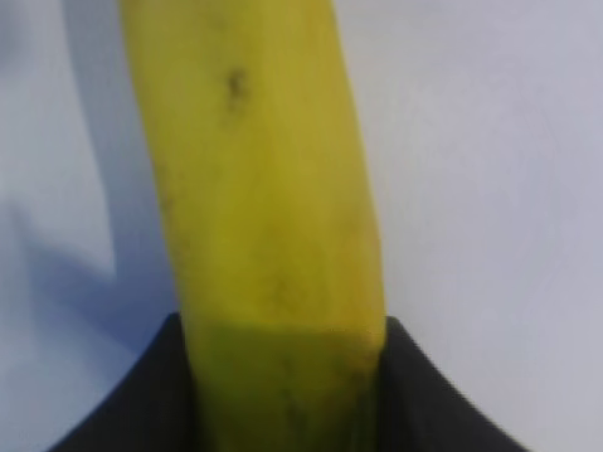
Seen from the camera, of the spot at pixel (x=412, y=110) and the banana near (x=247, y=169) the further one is the spot at pixel (x=412, y=110).
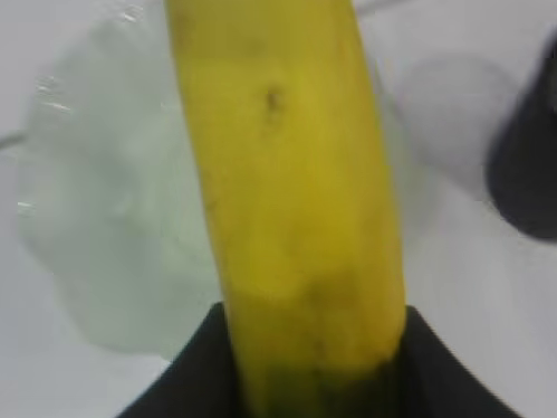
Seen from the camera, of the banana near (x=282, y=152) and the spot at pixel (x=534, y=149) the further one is the spot at pixel (x=534, y=149).
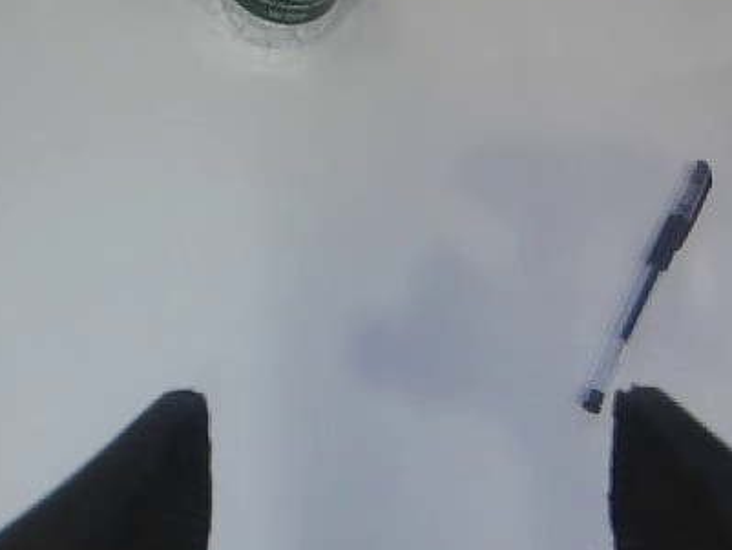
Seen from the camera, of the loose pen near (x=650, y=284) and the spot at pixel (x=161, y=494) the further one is the loose pen near (x=650, y=284).
